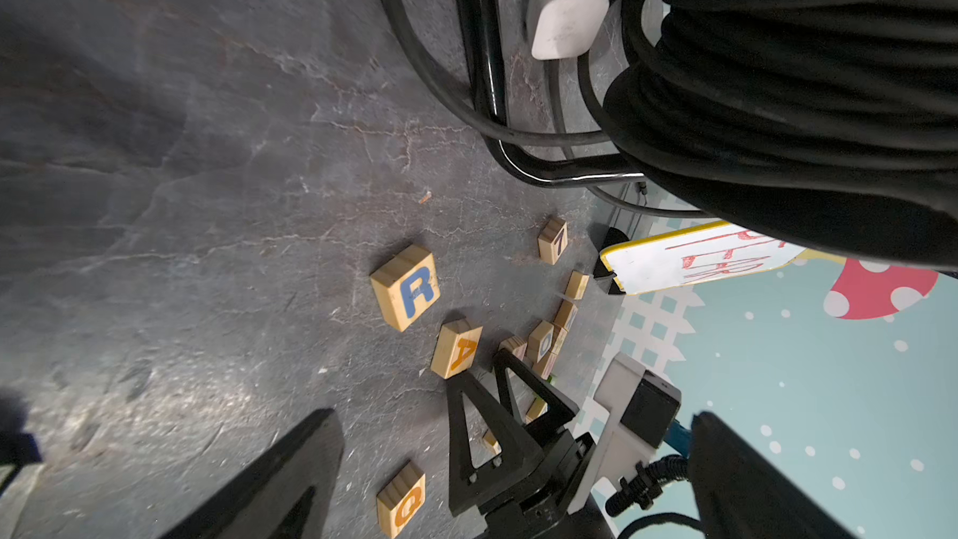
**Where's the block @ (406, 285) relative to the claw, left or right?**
Left, as far as I can tell.

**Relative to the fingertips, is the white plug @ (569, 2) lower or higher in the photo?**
In the photo, the white plug @ (569, 2) appears higher than the fingertips.

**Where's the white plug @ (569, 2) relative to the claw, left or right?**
Right, as far as I can tell.

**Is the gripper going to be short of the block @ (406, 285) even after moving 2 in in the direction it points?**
yes

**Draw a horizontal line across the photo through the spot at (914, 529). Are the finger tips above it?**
Yes.

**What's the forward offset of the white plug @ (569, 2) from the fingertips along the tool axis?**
0.143 m from the fingertips.

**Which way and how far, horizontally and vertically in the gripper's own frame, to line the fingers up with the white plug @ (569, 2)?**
Go 0.029 m to the right and 0.102 m up.

